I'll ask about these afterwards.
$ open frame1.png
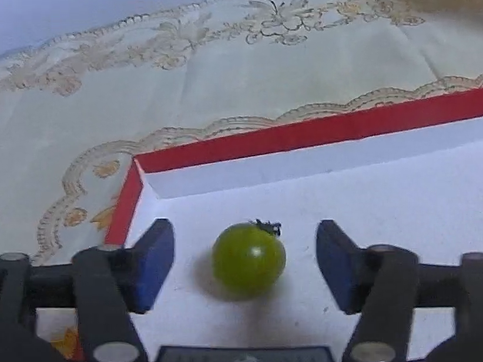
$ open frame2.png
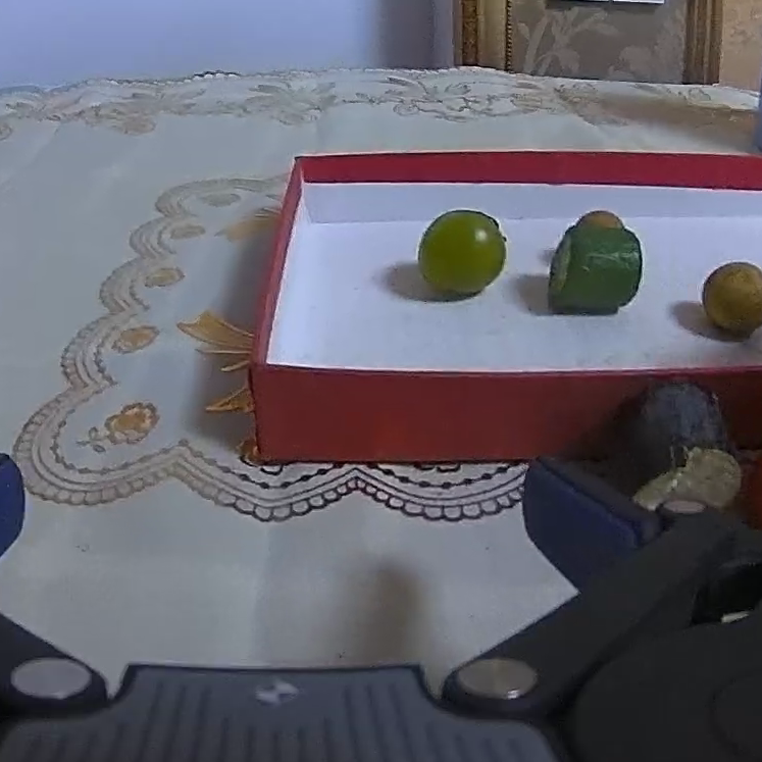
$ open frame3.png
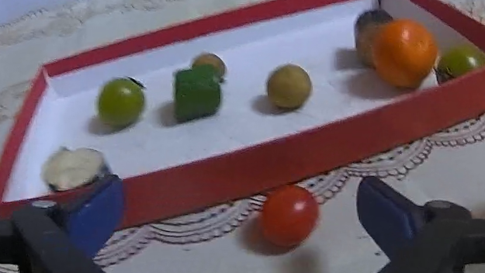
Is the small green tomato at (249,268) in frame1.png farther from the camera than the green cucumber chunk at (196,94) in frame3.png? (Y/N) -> N
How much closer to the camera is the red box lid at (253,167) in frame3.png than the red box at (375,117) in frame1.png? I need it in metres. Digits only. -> 0.033
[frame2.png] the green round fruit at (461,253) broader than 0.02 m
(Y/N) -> Y
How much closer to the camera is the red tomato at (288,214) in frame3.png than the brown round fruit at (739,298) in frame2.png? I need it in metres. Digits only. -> 0.071
